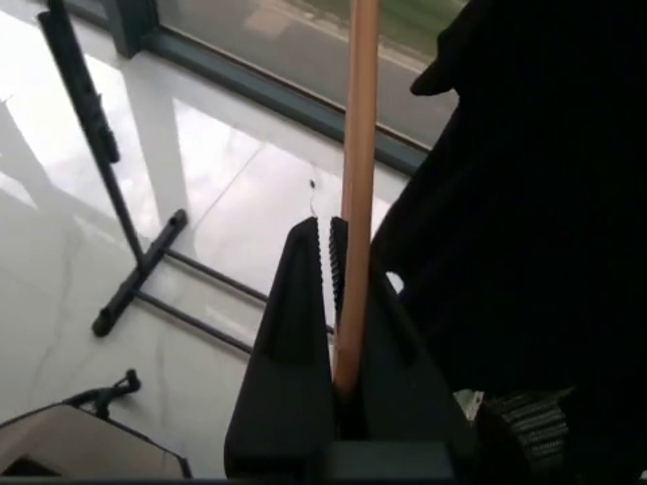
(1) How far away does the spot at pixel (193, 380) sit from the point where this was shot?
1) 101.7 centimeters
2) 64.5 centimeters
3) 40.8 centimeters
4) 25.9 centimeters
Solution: 1
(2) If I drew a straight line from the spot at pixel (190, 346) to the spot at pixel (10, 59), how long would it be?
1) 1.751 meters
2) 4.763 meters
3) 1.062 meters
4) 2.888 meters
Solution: 3
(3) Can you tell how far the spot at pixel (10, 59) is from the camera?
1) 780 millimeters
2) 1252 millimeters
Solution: 2
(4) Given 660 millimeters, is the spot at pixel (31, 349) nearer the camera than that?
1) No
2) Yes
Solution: 1
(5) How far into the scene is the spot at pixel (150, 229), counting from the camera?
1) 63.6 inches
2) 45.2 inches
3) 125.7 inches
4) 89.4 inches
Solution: 2
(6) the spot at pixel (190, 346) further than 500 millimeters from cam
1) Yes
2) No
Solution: 1
